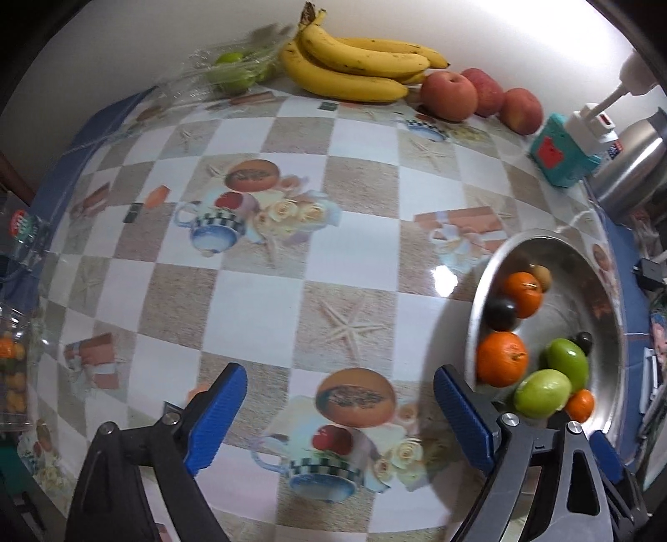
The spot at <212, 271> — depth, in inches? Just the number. 7.0
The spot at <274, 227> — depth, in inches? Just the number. 7.5
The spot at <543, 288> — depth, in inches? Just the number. 6.7
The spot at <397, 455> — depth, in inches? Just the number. 5.7
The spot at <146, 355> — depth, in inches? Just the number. 6.1
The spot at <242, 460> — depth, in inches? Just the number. 5.4
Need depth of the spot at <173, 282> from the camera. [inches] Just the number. 6.8
